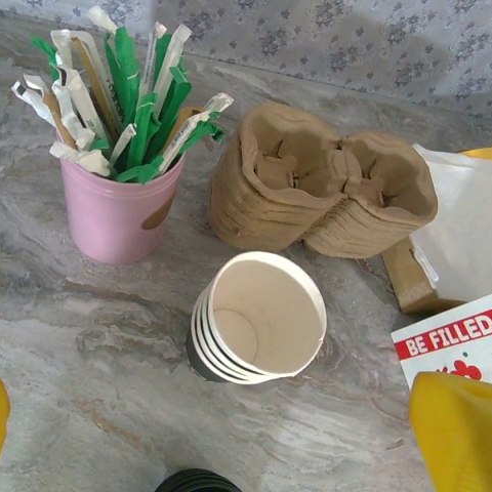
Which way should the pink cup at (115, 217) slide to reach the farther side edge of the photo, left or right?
right
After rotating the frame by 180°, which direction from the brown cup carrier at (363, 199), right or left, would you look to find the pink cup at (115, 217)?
right
